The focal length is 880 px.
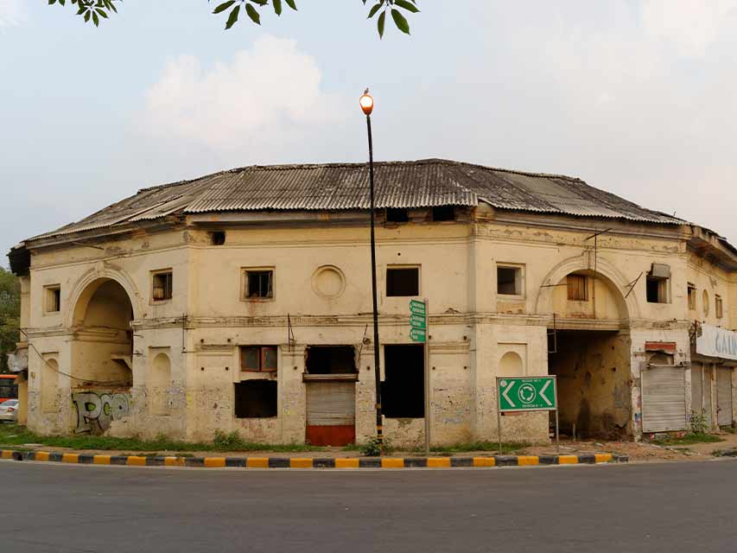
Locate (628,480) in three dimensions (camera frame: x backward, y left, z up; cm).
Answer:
(-1538, -453, -356)

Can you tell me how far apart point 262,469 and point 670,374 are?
505 inches

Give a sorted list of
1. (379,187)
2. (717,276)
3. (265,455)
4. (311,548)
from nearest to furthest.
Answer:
(311,548), (265,455), (379,187), (717,276)

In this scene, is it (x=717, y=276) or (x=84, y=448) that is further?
(x=717, y=276)

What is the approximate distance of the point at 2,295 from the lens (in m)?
66.0

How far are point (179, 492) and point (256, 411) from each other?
10.2 metres

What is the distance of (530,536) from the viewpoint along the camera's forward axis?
9.58 meters

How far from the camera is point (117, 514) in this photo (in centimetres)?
1141

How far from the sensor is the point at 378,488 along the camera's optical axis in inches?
565

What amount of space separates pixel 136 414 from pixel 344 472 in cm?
876

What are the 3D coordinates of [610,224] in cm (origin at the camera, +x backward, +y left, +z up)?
(-2454, -673, 145)

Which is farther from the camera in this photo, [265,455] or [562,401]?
[562,401]

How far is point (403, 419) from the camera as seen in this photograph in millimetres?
22745

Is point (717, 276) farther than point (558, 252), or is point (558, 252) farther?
point (717, 276)

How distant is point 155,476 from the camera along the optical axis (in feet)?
56.3

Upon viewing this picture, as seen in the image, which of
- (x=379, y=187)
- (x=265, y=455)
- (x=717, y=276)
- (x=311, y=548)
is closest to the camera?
(x=311, y=548)

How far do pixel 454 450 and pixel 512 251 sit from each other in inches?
219

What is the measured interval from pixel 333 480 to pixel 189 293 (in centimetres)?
927

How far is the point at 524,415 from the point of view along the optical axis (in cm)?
2286

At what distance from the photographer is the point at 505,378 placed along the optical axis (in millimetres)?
20378

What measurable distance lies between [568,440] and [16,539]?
1788 cm

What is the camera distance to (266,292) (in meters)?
23.9

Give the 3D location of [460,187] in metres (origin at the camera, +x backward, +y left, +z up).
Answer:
(-24.01, -2.50, 2.42)
